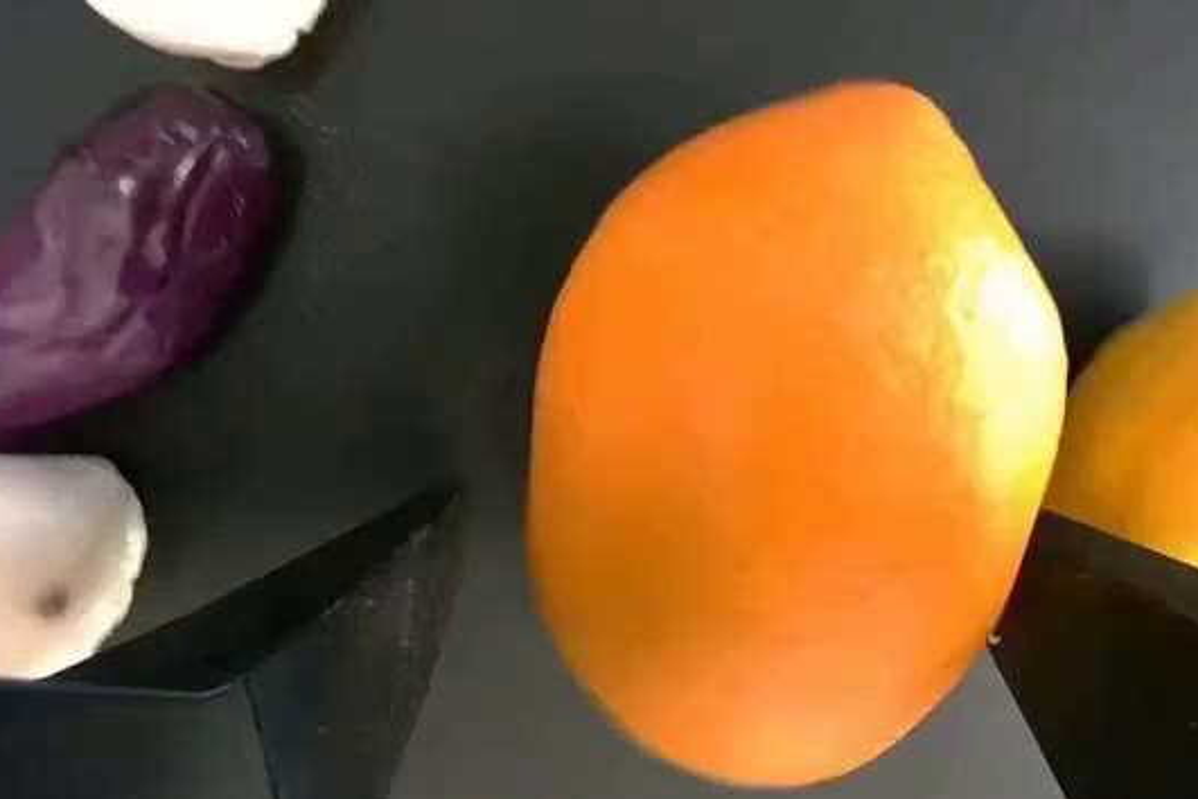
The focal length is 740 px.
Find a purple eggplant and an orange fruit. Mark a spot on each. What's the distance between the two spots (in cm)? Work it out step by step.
Purple eggplant: at (91, 301), depth ≈ 8.1 cm
Orange fruit: at (804, 382), depth ≈ 6.4 cm
Difference across the image ≈ 7.6 cm
Depth difference = 8.1 - 6.4 = 1.7 cm
Total distance = sqrt(difference across the image^2 + depth difference^2) = sqrt(7.6^2 + 1.7^2) = 7.8 cm
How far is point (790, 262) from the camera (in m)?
0.063
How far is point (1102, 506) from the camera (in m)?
0.098
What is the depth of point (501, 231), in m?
0.099
